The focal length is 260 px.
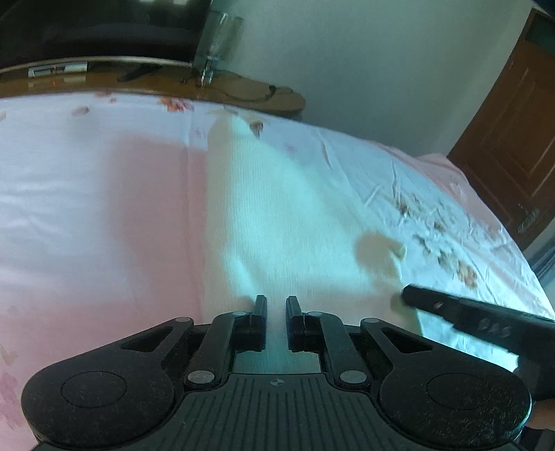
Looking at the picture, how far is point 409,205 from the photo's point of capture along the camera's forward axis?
1.466ft

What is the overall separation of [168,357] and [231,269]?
9.6 centimetres

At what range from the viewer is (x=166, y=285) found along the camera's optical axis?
0.588 feet

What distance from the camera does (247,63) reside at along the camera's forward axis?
944 millimetres

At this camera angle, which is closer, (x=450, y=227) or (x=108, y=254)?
(x=108, y=254)

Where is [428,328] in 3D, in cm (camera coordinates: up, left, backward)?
(-10.2, -17.2, -24.7)

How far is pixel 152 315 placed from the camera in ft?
0.516

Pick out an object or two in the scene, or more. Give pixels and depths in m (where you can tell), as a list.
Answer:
- pink floral bedsheet (97, 208): 0.194 m
- small white garment (278, 215): 0.201 m
- brown door (513, 139)
- wooden TV stand (243, 94): 0.807 m
- glass vase (215, 45)

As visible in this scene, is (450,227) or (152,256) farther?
(450,227)

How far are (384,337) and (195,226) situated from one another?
0.193 metres

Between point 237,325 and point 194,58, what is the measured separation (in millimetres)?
912

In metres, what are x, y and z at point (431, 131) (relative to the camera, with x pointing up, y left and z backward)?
(0.723, -1.028, -1.402)

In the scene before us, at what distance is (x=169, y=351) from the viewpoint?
0.069 m

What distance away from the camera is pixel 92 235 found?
0.568 ft

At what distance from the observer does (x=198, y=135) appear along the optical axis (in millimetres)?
343

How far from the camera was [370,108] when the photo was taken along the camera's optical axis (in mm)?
1232

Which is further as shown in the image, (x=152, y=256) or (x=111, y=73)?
(x=111, y=73)

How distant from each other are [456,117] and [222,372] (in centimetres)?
199.6
